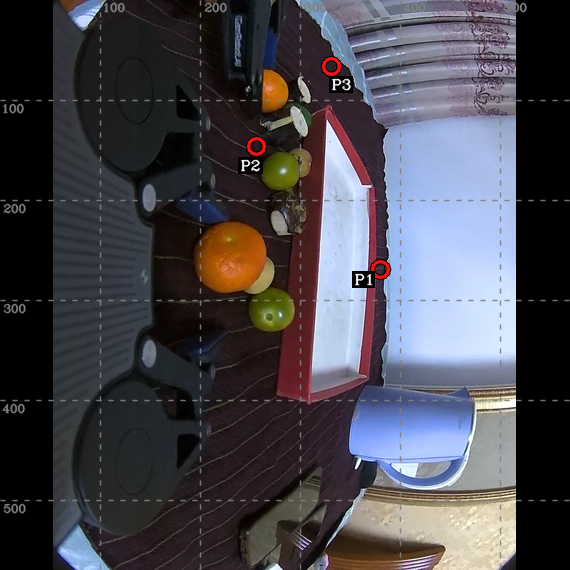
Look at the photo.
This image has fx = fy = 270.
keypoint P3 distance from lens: 414 millimeters
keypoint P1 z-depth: 595 millimeters
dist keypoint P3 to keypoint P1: 469 millimeters
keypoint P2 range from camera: 210 millimeters
